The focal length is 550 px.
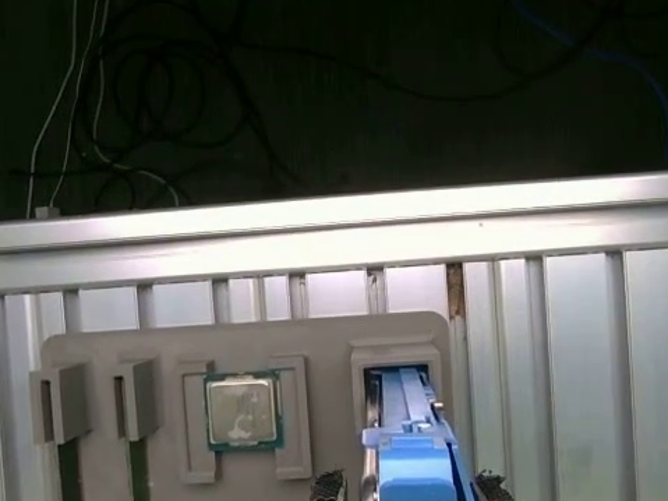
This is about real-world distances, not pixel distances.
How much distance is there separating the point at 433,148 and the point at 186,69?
0.526 m

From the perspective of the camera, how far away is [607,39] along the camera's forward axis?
1.078 m

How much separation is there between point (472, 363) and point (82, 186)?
1.087m

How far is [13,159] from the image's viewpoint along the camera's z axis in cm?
118.8

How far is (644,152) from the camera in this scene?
106.9cm

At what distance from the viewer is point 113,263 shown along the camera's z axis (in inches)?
11.41

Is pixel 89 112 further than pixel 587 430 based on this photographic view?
Yes

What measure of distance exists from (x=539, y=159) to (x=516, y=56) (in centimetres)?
20.8

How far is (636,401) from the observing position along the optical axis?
26.6 centimetres

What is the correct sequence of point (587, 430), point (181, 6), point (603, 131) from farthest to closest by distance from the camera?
1. point (181, 6)
2. point (603, 131)
3. point (587, 430)

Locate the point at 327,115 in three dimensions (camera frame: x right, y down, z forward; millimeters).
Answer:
(-13, -269, 1118)

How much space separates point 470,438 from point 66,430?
197mm

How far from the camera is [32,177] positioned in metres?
1.181

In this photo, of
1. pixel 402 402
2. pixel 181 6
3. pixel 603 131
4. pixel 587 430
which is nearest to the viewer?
pixel 402 402

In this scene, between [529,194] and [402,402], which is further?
[529,194]

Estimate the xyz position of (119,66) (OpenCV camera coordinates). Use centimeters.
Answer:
(-44.0, -37.7, 116.7)

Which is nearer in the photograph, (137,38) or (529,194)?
(529,194)

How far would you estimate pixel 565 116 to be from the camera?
108.2 centimetres

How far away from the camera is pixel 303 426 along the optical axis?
0.855 feet

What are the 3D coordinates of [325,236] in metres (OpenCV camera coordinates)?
(-0.004, -0.007, 0.282)

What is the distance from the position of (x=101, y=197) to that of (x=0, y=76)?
339 mm

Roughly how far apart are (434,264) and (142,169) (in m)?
0.998

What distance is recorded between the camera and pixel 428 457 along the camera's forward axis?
0.394 ft
